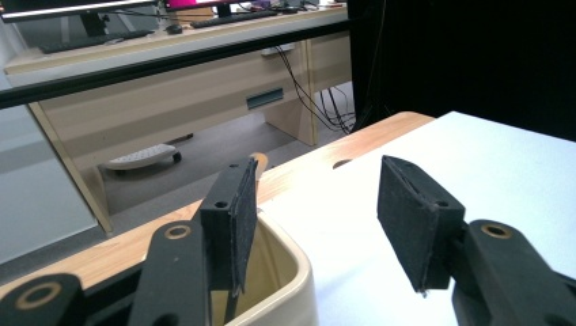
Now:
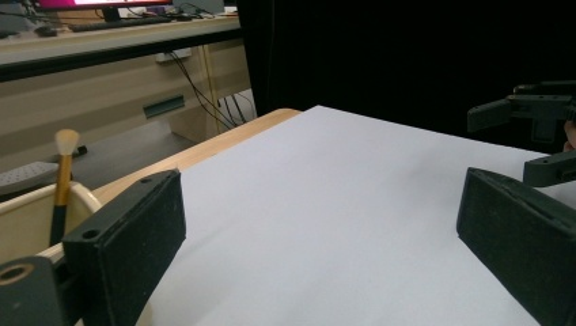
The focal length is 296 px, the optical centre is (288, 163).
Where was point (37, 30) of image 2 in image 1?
[167, 28]
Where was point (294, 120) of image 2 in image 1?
[429, 128]
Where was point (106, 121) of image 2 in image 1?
[214, 111]
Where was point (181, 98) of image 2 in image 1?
[280, 90]
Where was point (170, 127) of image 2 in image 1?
[265, 117]
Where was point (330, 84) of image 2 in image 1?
[443, 81]
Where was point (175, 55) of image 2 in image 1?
[280, 48]
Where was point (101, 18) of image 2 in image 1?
[214, 14]
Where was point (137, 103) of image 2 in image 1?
[241, 95]
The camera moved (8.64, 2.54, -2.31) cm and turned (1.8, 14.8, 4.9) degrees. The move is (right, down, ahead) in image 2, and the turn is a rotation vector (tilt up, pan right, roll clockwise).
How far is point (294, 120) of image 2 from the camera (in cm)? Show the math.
In image 1: (429, 128)
Lens distortion: small
Without the rotation = (429, 128) rotated by (-1.8, -14.8, -4.9) degrees = (341, 132)
Shift in x = 341 - 294 = 47 px
Pixels from centre = 341 - 288 = 53 px
Depth = (focal length * move right - pixels from centre * move ahead) / shift = (296 * 8.64 - 53 * (-2.31)) / 47 = (2557.44 - (-122.43)) / 47 = 2679.87 / 47 = 57.0 cm
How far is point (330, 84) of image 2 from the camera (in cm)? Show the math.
In image 1: (443, 81)
Lens distortion: small
Without the rotation = (443, 81) rotated by (-1.8, -14.8, -4.9) degrees = (349, 89)
Shift in x = 349 - 330 = 19 px
Pixels from centre = 349 - 288 = 61 px
Depth = (focal length * move right - pixels from centre * move ahead) / shift = (296 * 8.64 - 61 * (-2.31)) / 19 = (2557.44 - (-140.91)) / 19 = 2698.35 / 19 = 142.0 cm
